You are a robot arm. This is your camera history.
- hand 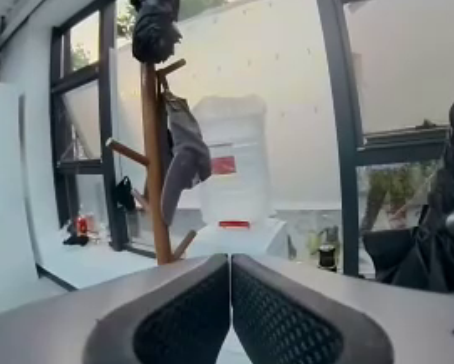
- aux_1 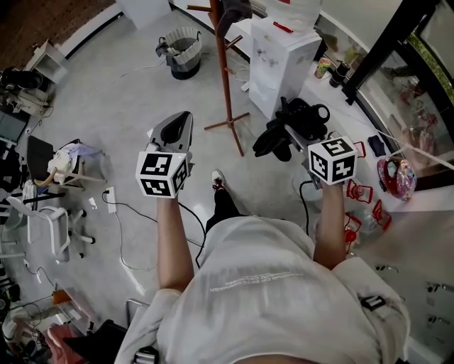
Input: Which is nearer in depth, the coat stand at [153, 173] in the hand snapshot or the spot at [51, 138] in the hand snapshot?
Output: The coat stand at [153, 173] in the hand snapshot
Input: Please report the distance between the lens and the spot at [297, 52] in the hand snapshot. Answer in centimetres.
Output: 117 centimetres
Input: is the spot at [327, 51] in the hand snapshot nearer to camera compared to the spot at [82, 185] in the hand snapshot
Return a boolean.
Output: True
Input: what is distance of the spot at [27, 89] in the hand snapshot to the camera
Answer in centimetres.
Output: 198 centimetres
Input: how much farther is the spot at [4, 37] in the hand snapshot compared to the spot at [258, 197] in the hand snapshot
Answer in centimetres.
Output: 128 centimetres
